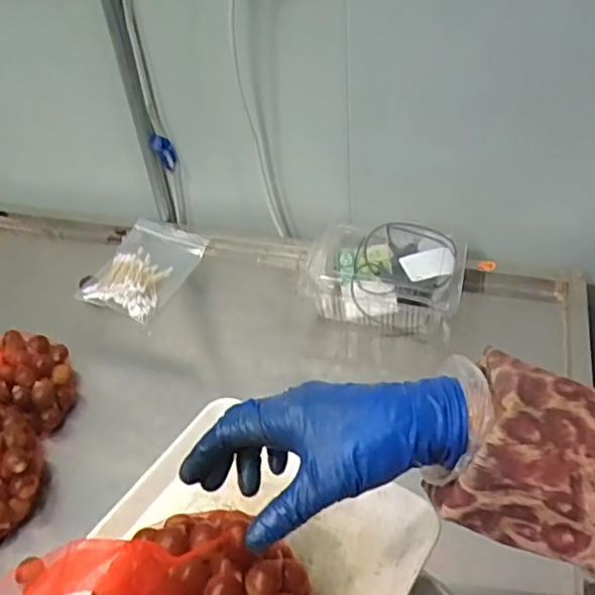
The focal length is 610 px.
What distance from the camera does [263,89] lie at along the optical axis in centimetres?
62.7

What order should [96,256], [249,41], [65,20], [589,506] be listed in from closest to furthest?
1. [589,506]
2. [249,41]
3. [65,20]
4. [96,256]

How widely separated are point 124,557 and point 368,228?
0.516m

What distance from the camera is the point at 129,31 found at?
2.089 ft

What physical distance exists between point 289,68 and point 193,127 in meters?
0.158

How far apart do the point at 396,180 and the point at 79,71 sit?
15.00 inches

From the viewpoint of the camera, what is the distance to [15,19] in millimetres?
666

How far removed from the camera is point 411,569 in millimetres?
402

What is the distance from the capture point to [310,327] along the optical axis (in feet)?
2.316

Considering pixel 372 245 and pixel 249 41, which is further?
pixel 372 245

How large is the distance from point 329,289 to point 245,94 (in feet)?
0.731

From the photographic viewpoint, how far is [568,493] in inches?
11.70

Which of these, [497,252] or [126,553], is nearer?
[126,553]

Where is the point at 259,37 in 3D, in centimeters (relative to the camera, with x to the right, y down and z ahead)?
(-3.6, -24.8, 58.2)

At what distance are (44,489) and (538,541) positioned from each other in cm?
43.3

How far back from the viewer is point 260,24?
57.3cm

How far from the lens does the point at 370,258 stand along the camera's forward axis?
699mm

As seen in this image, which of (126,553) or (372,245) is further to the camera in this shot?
(372,245)

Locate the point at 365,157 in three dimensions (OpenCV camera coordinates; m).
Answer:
(0.074, -0.152, 0.665)

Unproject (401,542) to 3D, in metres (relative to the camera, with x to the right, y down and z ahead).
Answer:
(0.073, 0.172, 0.429)

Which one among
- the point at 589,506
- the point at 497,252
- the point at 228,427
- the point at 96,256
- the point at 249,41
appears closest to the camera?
the point at 589,506

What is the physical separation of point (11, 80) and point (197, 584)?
626 millimetres

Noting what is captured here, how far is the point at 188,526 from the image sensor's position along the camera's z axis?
1.276 feet
